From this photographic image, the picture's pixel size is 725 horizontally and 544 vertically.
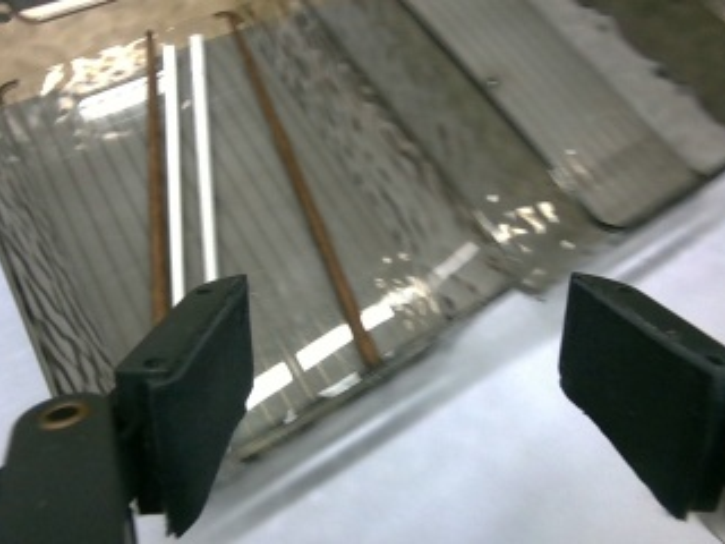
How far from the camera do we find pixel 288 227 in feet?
0.85

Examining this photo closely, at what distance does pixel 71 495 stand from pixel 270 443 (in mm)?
144

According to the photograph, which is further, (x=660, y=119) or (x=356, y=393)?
(x=660, y=119)

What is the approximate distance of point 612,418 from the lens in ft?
0.28

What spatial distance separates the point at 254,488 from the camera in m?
0.21

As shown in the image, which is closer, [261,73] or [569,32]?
[261,73]

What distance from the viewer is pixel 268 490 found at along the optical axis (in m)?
0.21

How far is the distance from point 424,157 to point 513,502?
0.583 ft

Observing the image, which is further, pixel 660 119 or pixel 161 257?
pixel 660 119

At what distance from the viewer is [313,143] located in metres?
0.28

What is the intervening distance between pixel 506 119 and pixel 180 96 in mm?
190

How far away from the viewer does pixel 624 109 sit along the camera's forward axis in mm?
318

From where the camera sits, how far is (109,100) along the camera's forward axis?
283 millimetres

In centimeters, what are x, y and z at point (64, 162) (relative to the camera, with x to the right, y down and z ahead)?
(-16.0, -5.9, 26.4)

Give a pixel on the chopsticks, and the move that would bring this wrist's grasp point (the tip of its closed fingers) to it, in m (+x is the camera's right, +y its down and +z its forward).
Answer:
(306, 202), offset (-0.041, -0.044, 0.149)

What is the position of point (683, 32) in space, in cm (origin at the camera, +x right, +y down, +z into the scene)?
(20.0, -15.0, 30.2)

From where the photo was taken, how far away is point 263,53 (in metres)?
0.30

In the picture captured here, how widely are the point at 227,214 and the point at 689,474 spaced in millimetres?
231
